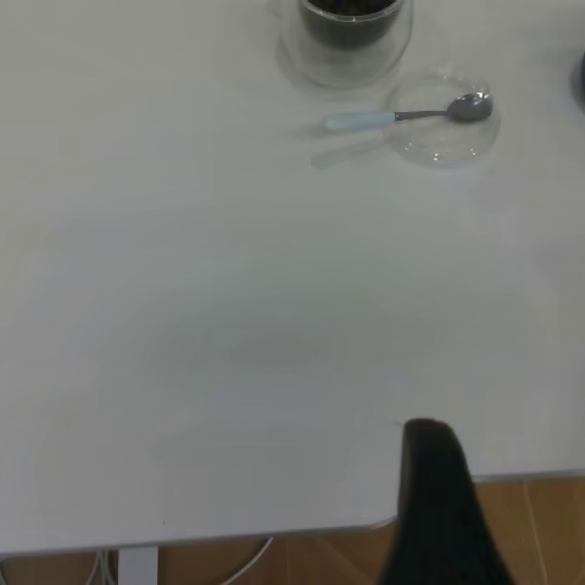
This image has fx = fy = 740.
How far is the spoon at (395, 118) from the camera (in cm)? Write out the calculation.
Physical span ≈ 13.0 cm
Opposite edges: (328, 129), (493, 104)
Span in pixels = √((493 − 328)² + (129 − 104)²) = 167 px
Distance from the camera = focal length × physical span / span in pixels = 740 × 13.0 / 167 = 57.6 cm
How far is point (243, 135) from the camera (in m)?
0.573
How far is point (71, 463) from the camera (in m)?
0.465
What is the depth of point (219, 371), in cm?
49.2
